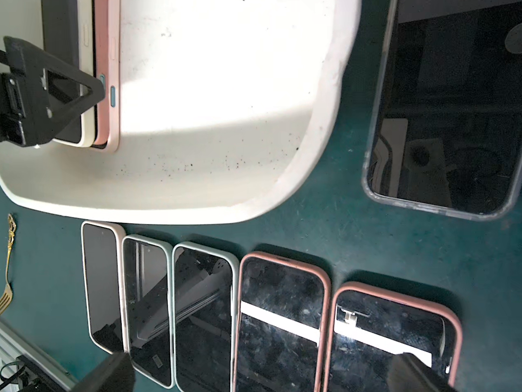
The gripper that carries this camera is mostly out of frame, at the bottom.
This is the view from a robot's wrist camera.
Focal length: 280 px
Should the TCP slide left or right to align with the pink-cased phone near (305, 267)?
right

what's the forward distance to the pink-cased phone near (305, 267) from the fingertips along the gripper's pointing direction
10.5 cm

